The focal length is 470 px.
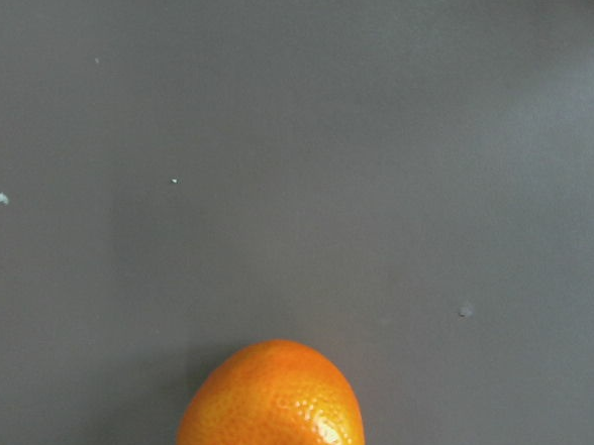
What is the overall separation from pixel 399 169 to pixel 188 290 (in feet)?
0.368

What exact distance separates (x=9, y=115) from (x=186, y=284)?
0.390 ft

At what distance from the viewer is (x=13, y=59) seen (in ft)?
0.733

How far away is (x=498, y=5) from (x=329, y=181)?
0.109 metres

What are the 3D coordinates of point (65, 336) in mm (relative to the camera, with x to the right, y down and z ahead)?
(-110, 54, 222)

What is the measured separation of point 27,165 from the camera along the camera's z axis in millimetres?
223

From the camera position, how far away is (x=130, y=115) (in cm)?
21.9

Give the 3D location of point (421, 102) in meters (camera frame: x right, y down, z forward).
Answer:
(0.056, -0.054, 0.210)

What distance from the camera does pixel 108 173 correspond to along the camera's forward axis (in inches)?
8.67

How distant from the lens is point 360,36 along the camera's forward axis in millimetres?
211

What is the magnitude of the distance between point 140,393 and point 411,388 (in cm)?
12.5

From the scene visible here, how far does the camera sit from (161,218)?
21.8 centimetres

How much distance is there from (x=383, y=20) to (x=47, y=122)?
16.5 cm

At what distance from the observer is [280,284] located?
0.214 metres

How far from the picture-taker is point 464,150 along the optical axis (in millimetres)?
209

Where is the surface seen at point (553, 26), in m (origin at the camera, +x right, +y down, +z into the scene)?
(0.114, -0.087, 0.205)

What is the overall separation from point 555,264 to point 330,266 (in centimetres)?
9.9

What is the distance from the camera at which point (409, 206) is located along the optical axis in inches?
8.29
